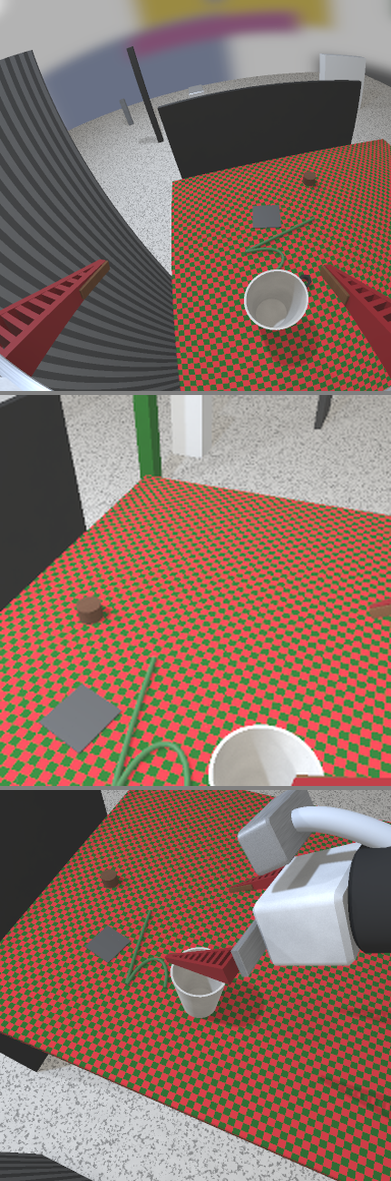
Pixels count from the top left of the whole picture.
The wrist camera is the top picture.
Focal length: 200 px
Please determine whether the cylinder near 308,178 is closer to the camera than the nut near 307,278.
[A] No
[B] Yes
A
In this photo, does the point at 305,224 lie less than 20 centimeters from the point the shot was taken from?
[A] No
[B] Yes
A
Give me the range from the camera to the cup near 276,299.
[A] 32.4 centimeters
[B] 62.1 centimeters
A
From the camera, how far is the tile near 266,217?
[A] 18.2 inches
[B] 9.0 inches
A
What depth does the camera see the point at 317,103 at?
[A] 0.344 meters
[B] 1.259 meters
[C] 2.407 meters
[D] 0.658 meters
D
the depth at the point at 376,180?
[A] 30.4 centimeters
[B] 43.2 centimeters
B
